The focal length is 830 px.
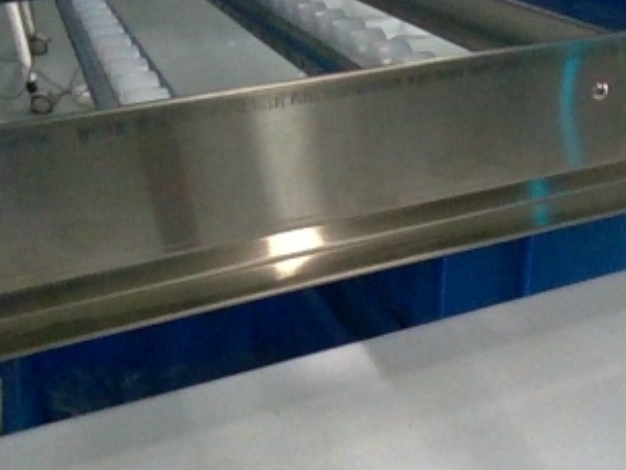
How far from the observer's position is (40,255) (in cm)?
34.4

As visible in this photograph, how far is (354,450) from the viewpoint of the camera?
408 mm

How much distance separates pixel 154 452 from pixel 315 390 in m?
0.09

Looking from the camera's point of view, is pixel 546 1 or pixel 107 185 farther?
pixel 546 1

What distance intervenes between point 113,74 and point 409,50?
0.17 metres

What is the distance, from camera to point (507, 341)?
1.559 feet

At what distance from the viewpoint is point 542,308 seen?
499 mm

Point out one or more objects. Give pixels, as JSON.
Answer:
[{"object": "shiny metal rail", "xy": [337, 191]}]

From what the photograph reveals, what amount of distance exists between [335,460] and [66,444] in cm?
13.6

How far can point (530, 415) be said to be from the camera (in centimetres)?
42.5

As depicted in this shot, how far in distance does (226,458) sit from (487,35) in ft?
0.98

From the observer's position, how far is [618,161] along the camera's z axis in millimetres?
427

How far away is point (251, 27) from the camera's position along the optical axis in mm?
713

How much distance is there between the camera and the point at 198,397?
0.44 meters

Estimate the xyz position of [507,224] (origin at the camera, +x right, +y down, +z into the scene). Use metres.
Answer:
(0.100, -0.005, 0.422)

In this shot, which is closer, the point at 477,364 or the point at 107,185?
the point at 107,185

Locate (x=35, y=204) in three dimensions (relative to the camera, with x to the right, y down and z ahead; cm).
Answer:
(-10.7, -1.1, 33.3)
